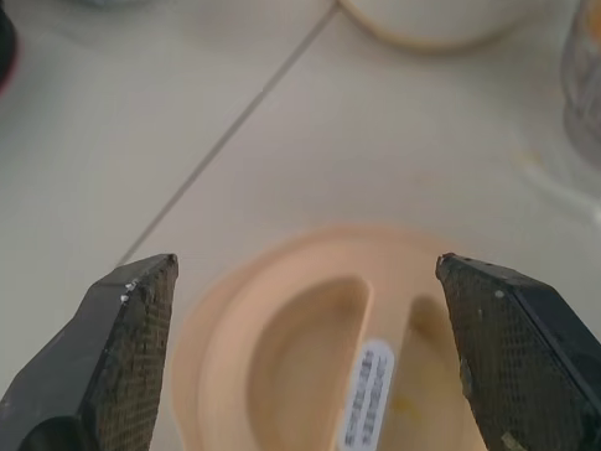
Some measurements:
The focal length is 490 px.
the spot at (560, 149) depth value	0.247 m
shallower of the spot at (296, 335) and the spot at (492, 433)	The spot at (492, 433)
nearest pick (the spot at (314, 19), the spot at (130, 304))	The spot at (130, 304)
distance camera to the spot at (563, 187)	0.238 m
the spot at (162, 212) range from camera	0.236 m
